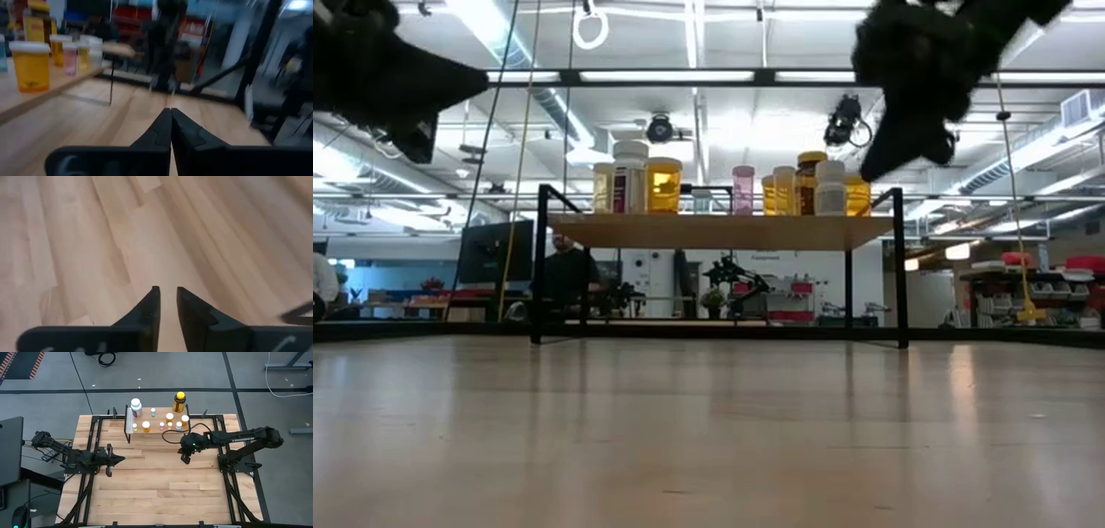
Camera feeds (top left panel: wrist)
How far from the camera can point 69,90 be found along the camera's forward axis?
604mm

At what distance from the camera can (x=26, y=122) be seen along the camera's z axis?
1.285 feet

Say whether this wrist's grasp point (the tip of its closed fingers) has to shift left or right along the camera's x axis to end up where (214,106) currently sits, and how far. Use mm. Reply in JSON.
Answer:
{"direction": "right", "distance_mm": 238}

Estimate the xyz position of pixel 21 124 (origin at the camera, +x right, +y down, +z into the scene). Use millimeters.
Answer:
(-334, 85, 383)

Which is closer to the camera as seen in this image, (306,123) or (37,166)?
(37,166)

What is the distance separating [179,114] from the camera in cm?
9.3

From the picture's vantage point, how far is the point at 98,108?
515 millimetres

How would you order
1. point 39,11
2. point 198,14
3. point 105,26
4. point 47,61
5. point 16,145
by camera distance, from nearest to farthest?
point 47,61
point 16,145
point 39,11
point 105,26
point 198,14

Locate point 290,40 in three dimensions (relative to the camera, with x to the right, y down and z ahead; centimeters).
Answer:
(356.1, -133.0, 418.5)

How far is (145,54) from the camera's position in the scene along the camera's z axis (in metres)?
0.433

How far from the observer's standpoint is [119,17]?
4534 millimetres

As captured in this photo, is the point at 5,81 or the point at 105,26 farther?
the point at 105,26

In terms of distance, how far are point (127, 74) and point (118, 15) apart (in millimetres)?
4251

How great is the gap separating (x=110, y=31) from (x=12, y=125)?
118.57 inches

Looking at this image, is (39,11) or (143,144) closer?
(143,144)

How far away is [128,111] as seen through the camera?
1.735ft

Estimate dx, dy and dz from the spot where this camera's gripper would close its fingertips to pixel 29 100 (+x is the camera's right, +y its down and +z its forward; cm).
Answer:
(-19.0, -0.3, 11.0)

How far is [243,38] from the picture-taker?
4799mm

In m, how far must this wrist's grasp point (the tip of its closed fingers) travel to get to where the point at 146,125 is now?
0.371

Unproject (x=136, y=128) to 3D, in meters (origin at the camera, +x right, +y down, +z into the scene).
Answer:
(-0.058, 0.110, 0.447)

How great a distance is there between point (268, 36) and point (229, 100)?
320 mm

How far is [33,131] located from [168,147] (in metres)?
0.434

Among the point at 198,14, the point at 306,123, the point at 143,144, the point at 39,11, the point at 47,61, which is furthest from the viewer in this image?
the point at 198,14

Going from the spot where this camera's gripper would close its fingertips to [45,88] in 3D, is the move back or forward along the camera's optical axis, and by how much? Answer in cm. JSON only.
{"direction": "forward", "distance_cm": 14.3}

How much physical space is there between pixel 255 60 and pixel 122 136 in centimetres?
64.0

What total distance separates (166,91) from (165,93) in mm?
15

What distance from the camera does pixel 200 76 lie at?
4851 mm
